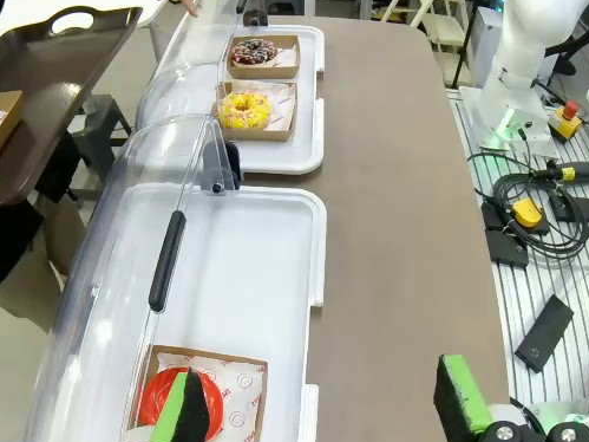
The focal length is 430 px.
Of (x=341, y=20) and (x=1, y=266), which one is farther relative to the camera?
(x=341, y=20)

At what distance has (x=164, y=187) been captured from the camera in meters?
0.44

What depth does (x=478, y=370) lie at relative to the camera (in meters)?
0.48

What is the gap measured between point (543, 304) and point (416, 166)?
0.36 m

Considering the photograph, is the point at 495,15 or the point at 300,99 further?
the point at 495,15

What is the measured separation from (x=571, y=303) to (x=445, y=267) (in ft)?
1.19

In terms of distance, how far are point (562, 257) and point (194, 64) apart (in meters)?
0.75

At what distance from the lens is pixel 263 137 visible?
691 millimetres

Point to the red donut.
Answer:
(214, 405)

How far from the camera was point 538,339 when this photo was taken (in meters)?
0.64

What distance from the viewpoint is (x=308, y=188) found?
65.0 cm

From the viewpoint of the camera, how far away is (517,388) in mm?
604

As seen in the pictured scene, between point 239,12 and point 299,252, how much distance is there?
1.274 ft

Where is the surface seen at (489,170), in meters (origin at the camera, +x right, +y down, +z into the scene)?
(0.437, -0.117, 0.894)

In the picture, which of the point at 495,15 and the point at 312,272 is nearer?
the point at 312,272

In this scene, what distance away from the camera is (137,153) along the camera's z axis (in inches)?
19.33

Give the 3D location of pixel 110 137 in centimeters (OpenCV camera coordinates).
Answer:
(-71.2, -33.1, 154.3)

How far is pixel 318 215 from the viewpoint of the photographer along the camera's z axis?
23.29 inches
